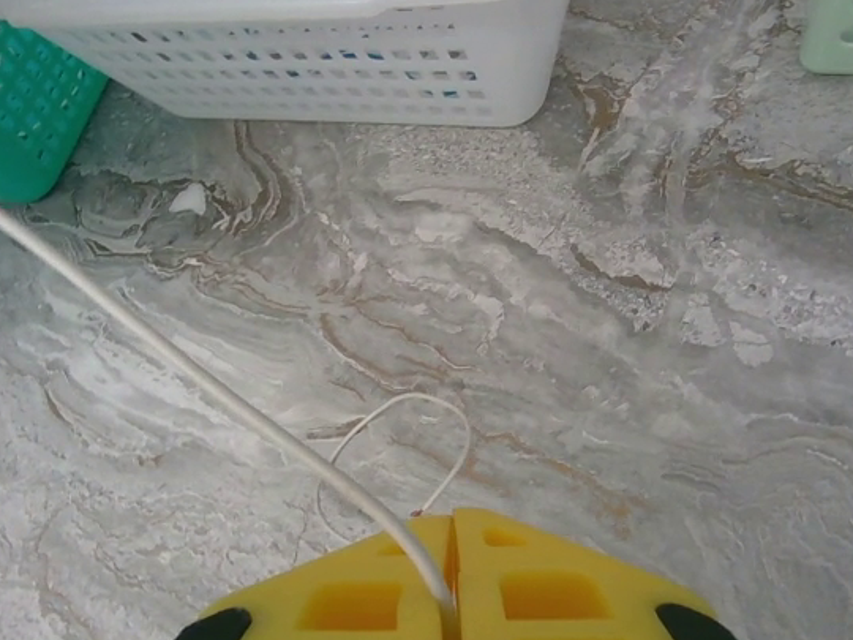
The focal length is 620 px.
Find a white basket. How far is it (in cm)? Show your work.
Pixel: (441, 37)
Opposite edges: (18, 26), (561, 26)
Size in pixels = 561 - 18 = 543 px
Actual size ≈ 18.5 cm
Depth = focal length * actual size / size in pixels = 620 * 18.5 / 543 = 21.1 cm
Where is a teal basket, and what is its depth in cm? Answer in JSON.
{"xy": [18, 100], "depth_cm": 29.3}
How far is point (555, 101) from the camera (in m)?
0.270
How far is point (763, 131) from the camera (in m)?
0.237
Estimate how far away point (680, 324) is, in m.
0.214
